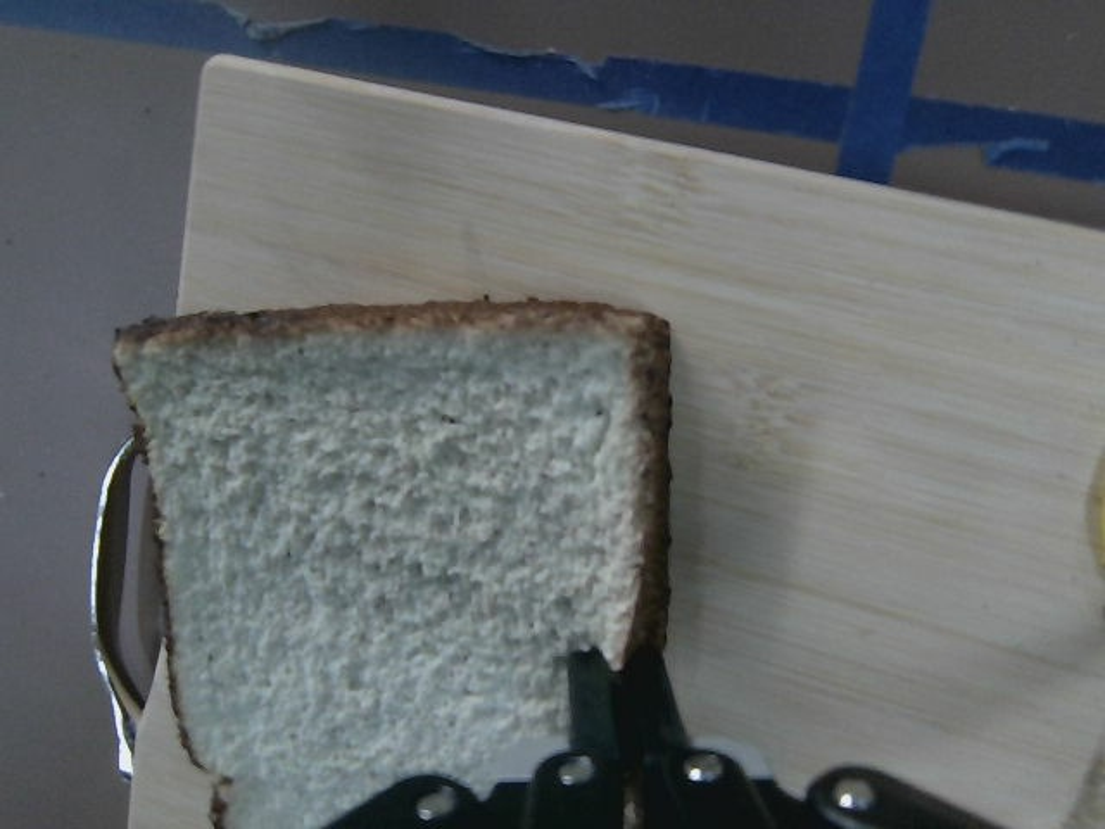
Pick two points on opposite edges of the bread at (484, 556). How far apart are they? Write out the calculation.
Physical size ≈ 10.0 cm
Edges: (164, 575), (664, 546)
Size in the image = √((664 - 164)² + (575 - 546)²) = 501 px
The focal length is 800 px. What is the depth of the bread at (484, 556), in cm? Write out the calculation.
Distance from the camera = focal length · physical size / size in the image = 800 · 10.0 / 501 = 16.0 cm
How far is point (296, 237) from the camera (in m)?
0.16
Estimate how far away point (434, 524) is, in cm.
14.8
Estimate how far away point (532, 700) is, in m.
0.15
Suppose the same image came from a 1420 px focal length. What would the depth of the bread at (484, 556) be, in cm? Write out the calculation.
Distance from the camera = focal length · physical size / size in the image = 1420 · 10.0 / 501 = 28.3 cm
